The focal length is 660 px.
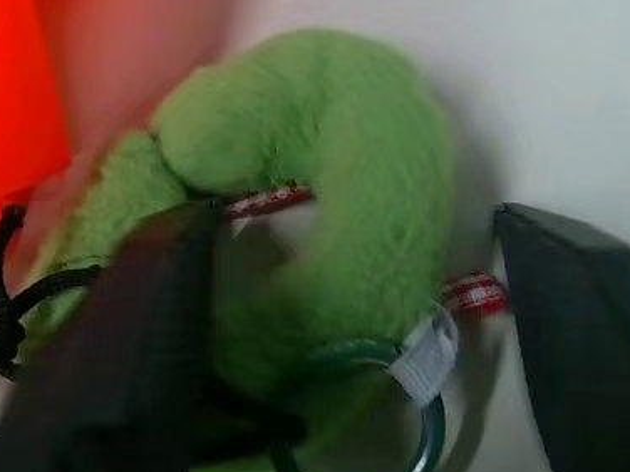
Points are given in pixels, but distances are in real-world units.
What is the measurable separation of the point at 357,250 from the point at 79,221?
44 millimetres

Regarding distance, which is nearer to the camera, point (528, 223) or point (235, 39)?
point (528, 223)

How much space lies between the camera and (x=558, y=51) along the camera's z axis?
110 mm

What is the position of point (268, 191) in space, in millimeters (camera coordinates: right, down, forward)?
(-7, -7, 104)

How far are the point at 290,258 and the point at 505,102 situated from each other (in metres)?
0.043

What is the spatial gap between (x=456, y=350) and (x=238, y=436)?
0.032 metres

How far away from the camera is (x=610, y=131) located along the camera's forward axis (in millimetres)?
104

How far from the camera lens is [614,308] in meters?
0.071

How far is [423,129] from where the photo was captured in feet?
0.306

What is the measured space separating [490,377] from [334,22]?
2.62 inches

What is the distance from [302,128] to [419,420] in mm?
45

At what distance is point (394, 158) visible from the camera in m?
0.092

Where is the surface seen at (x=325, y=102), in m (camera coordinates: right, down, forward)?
(0.002, -0.020, 0.097)

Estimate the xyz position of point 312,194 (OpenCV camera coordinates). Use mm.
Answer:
(0, -7, 105)

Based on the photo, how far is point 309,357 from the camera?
8.9cm

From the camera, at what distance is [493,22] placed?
113 mm

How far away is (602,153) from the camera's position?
0.103 metres

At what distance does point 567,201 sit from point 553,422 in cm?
3.5

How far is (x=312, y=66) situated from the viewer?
9.8cm
